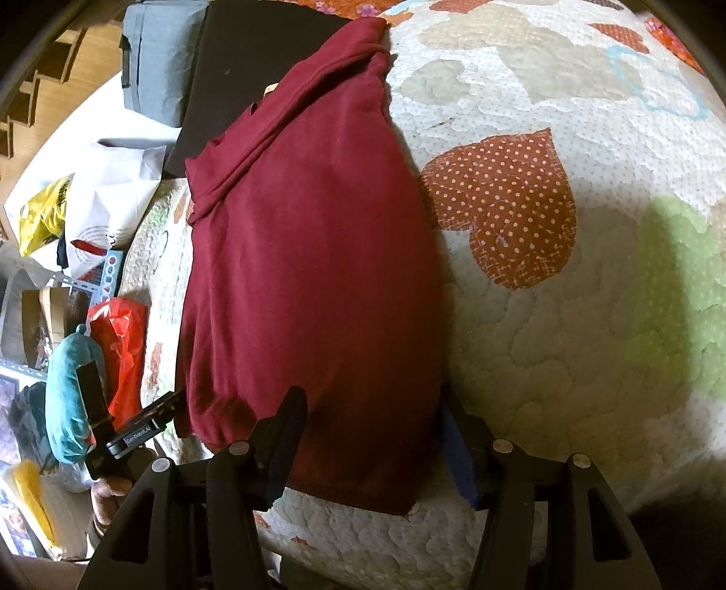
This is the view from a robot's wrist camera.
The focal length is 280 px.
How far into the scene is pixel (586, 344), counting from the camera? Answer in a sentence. Pixel (586, 344) is at a depth of 8.3 centimetres.
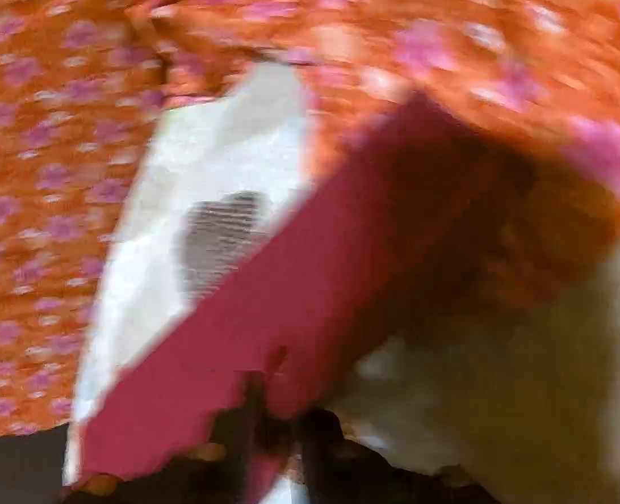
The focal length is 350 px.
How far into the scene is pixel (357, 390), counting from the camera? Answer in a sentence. Pixel (357, 390) is at a depth of 11.2 centimetres.
